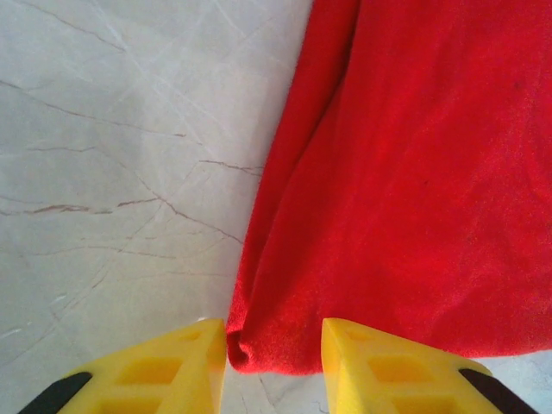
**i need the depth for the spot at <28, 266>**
Approx. 7.7 cm

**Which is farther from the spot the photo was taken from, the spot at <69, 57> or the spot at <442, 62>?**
The spot at <442, 62>

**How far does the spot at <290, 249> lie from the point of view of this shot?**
Approx. 10.4 cm

